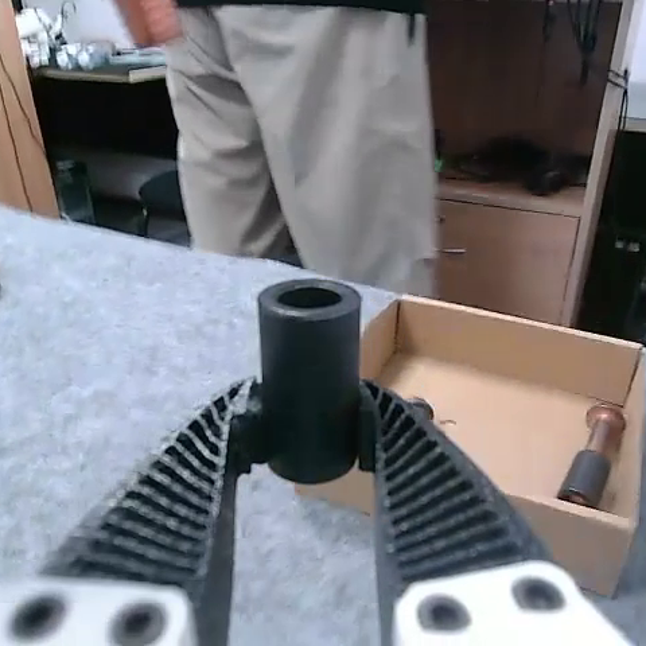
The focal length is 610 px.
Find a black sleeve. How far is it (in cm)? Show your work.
Location: (310, 378)
Edges: (304, 279), (304, 483)
Apparent size = 483 - 279 = 204 px
Physical size ≈ 4.1 cm
Depth = focal length × physical size / apparent size = 610 × 4.1 / 204 = 12.3 cm
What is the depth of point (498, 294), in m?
1.295
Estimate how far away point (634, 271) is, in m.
1.377
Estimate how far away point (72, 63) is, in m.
1.948
